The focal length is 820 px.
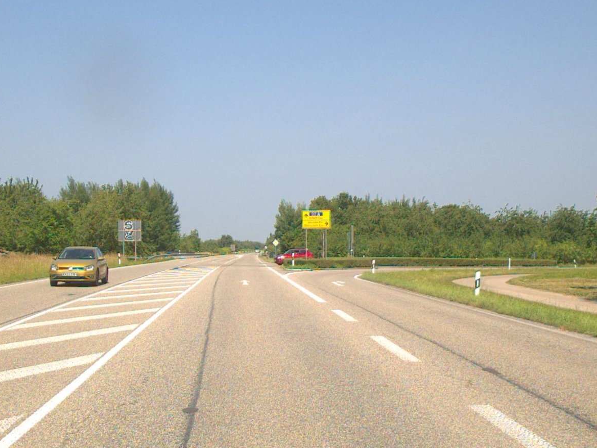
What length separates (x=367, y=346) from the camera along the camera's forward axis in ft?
41.8

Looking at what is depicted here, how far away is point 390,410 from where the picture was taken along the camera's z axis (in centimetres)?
772

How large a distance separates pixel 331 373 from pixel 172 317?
25.8ft

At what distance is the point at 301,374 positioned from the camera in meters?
9.80

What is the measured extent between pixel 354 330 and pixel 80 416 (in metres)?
8.29

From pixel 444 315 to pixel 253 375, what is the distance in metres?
10.0

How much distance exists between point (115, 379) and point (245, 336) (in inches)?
184

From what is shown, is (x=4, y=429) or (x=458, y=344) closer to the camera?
(x=4, y=429)

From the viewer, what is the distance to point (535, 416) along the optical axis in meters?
7.66

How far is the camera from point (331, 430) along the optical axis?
6.86 m

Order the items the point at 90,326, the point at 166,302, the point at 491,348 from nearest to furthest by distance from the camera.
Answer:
1. the point at 491,348
2. the point at 90,326
3. the point at 166,302

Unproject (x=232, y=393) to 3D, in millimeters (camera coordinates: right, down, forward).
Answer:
(-690, 1676, 8511)

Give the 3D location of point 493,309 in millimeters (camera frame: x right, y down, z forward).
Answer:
(4842, 2038, 20812)

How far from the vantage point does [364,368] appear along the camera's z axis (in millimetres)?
10471

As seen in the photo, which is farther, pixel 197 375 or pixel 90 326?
pixel 90 326

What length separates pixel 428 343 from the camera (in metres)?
13.3

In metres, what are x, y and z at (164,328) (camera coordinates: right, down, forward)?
(-2.43, 1.81, 14.81)

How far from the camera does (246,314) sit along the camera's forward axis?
59.5ft

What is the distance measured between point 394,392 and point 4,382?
4260mm

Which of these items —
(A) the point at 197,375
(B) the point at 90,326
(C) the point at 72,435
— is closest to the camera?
(C) the point at 72,435

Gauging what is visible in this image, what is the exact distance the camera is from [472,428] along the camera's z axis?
23.2 ft

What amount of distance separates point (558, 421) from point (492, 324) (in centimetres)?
947

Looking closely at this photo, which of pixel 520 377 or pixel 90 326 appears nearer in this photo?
pixel 520 377
